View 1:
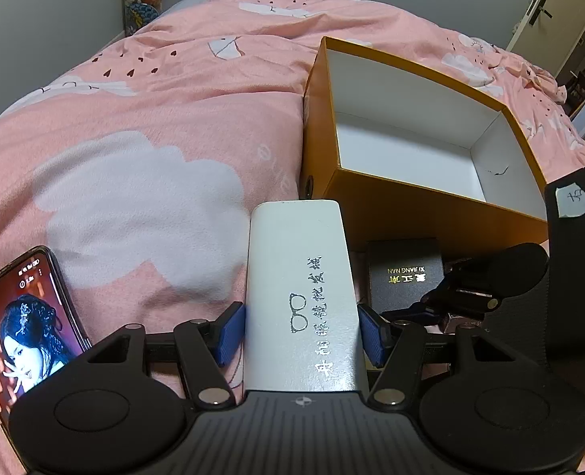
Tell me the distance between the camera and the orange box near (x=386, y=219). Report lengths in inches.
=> 9.6
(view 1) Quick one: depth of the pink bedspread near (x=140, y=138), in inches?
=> 6.9
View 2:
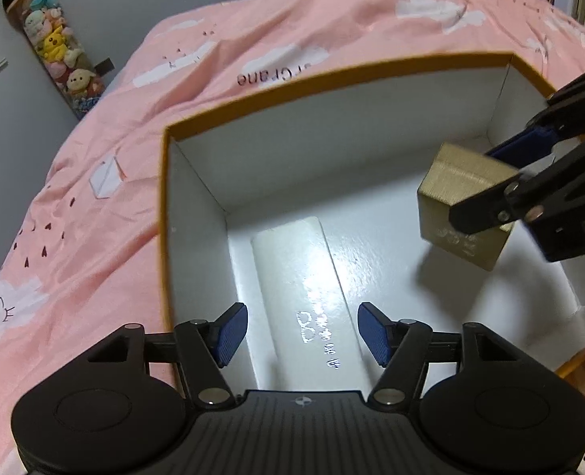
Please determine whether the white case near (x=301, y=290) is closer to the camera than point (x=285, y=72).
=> yes
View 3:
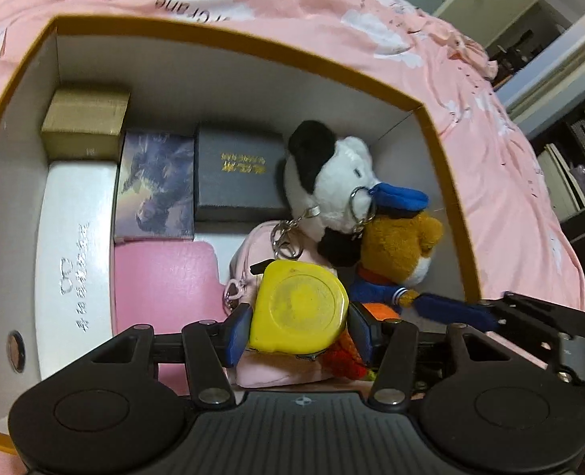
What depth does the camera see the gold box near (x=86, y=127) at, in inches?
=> 5.8
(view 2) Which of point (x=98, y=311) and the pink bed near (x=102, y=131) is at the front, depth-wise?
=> point (x=98, y=311)
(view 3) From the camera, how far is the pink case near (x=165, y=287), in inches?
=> 7.1
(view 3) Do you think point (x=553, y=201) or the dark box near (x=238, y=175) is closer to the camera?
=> dark box near (x=238, y=175)
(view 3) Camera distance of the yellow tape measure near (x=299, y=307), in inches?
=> 5.7
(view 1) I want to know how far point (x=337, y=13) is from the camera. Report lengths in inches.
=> 20.4
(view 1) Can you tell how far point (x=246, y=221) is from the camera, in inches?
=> 7.3
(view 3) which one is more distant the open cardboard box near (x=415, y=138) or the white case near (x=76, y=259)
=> open cardboard box
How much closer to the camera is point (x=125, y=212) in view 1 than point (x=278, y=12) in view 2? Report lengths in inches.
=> 10.3
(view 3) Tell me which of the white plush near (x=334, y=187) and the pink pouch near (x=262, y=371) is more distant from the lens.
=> white plush
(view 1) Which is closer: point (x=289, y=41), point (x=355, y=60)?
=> point (x=355, y=60)
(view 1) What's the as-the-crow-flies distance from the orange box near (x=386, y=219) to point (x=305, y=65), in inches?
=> 10.8
